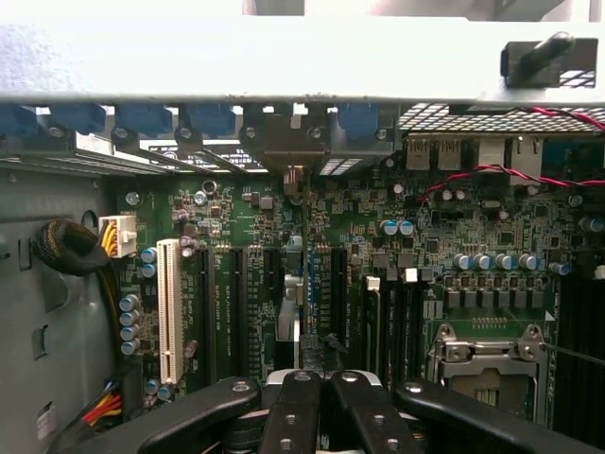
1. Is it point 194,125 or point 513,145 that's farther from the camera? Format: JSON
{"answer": "point 513,145"}
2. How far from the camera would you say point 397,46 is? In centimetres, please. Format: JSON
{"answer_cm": 7.4}
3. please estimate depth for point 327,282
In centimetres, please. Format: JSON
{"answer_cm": 23.0}
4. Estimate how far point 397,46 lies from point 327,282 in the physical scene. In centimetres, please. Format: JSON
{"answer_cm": 17.0}
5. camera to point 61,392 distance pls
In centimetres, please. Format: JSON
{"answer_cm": 18.8}
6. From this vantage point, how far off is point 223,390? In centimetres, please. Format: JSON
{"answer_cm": 9.8}
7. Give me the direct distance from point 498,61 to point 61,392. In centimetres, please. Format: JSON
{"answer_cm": 22.9}
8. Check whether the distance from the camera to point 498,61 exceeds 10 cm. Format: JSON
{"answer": false}
